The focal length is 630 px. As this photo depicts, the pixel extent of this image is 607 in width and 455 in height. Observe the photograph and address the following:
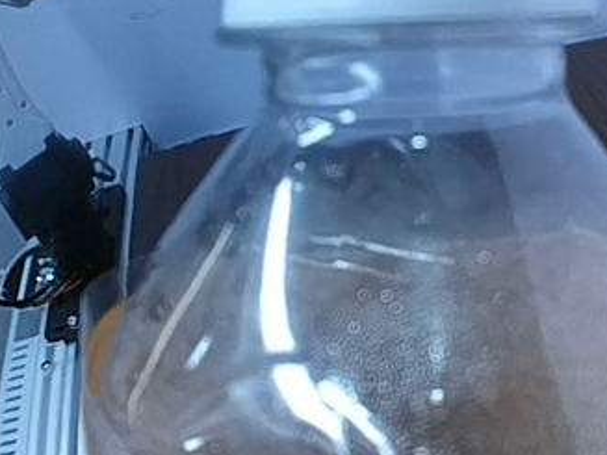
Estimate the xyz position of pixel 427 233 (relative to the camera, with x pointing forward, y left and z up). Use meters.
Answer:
(0.063, -0.013, -0.001)

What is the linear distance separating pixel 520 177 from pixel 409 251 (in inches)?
0.55

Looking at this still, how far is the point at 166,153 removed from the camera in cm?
71.4

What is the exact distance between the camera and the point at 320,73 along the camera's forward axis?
0.062 m

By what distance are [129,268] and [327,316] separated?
0.552m

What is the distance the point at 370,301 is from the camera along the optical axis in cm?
6.2

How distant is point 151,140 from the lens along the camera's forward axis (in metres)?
0.776

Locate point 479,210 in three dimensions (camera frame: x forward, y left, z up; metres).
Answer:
(0.063, -0.018, 0.002)

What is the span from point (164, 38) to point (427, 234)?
682mm

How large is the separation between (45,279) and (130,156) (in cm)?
19.1

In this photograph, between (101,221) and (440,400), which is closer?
(440,400)

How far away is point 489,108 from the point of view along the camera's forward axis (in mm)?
61

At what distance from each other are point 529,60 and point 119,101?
730 mm

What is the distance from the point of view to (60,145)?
503mm

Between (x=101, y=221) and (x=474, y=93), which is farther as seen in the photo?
(x=101, y=221)

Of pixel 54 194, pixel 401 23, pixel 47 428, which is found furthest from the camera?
pixel 54 194

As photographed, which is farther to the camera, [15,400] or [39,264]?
[39,264]

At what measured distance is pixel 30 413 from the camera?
48.8cm

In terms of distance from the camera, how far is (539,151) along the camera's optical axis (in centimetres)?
6.3

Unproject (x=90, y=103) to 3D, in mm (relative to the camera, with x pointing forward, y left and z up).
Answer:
(730, 262, 147)

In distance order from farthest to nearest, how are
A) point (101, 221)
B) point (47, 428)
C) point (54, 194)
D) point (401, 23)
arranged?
point (101, 221)
point (54, 194)
point (47, 428)
point (401, 23)

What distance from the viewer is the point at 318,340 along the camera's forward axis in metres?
0.062

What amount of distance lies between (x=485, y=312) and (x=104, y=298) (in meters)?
0.540
